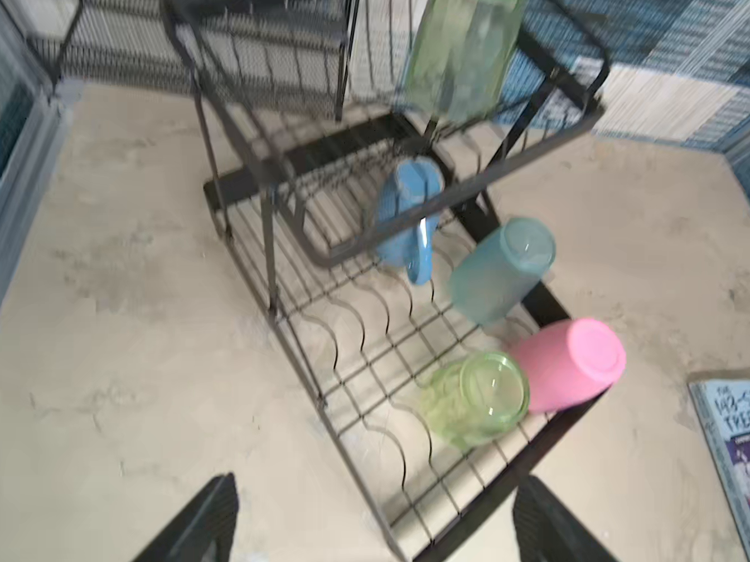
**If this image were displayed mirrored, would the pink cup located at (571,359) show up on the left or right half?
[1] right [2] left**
2

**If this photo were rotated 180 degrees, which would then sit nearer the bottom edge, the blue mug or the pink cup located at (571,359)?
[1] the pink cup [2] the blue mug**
2

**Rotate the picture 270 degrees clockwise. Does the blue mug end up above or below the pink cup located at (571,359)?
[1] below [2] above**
1

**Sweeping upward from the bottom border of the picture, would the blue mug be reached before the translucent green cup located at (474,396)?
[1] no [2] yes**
1

